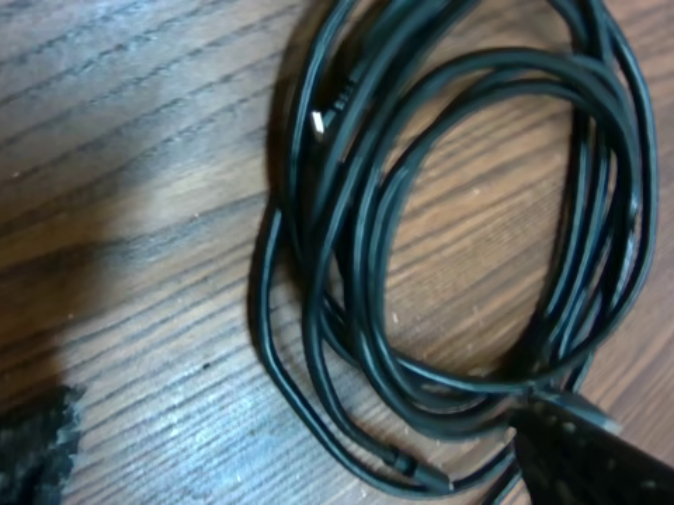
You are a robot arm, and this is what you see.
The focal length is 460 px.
### please estimate depth for the point at 437,449
(in centimeters) Return JSON.
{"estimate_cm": 16.8}

### please estimate depth for the point at 58,351
(in centimeters) Return JSON.
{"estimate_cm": 9.5}

### please estimate depth for the point at 209,341
(in centimeters) Return JSON.
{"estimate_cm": 11.3}

### please estimate depth for the point at 13,48
(in centimeters) Return JSON.
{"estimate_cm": 8.0}

### please estimate depth for the point at 556,77
(in centimeters) Return JSON.
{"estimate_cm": 14.2}

